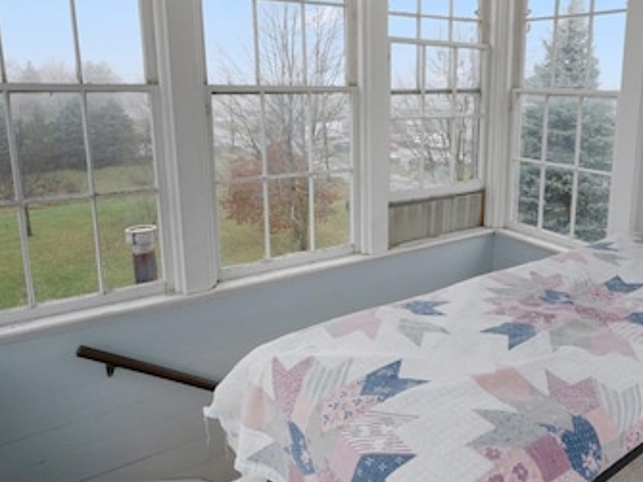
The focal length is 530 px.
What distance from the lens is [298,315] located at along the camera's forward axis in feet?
8.92

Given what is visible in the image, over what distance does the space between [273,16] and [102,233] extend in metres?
1.18

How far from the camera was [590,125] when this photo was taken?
8.54 feet

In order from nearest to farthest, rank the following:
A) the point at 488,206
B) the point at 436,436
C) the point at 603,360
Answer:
the point at 436,436, the point at 603,360, the point at 488,206

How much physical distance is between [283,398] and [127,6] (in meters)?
1.64

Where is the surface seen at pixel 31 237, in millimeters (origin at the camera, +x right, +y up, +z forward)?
(-1058, 31, 2243)

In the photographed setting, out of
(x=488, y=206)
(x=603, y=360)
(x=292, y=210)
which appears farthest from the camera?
(x=488, y=206)

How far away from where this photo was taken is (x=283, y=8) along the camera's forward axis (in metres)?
2.42

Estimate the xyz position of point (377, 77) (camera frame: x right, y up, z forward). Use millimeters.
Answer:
(290, 834, 2628)

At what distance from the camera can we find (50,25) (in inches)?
82.5

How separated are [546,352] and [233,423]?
0.93m

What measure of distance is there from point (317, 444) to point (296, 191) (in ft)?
5.17

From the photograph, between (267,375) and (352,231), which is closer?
(267,375)

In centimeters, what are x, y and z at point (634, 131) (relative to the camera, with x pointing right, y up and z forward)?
(152, 53, 231)

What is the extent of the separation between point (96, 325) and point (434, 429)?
5.22ft

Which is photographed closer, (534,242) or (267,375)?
(267,375)

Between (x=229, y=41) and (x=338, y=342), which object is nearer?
(x=338, y=342)

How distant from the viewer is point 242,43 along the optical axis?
239cm

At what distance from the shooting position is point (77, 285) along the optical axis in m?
2.37

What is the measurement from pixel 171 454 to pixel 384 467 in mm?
1708

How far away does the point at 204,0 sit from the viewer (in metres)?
2.27

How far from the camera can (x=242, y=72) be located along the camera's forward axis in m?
2.42

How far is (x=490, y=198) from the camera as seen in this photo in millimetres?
3235
